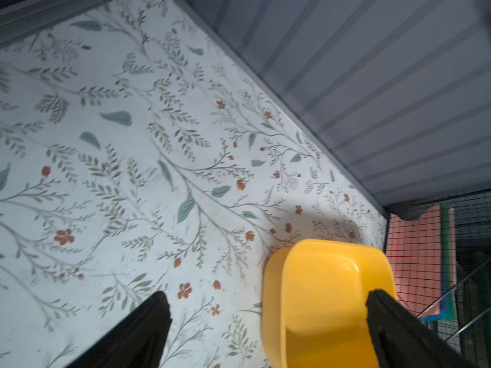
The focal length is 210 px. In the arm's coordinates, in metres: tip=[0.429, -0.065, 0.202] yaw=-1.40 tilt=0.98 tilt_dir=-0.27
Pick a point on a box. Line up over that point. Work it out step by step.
Box: pixel (323, 287)
Going straight down, the gripper lands at: (179, 283)
Error right in the picture: about 0.228 m
Error up in the picture: about -0.011 m
Picture right, in the arm's axes = (cos(yaw), sin(yaw)) = (cos(-1.40), sin(-1.40)) = (0.170, -0.985)
Picture up, in the arm's axes = (-sin(yaw), cos(yaw)) = (0.985, 0.170)
Move = error right * picture right + error up * picture up = 0.228 * (0.170, -0.985) + (-0.011) * (0.985, 0.170) = (0.028, -0.226) m
Target = tip + move = (0.429, -0.065) + (0.028, -0.226) = (0.457, -0.291) m
Distance to move = sqrt(0.028^2 + (-0.226)^2) = 0.228 m
Already lined up (within 0.02 m)? 0.228 >= 0.02, so no
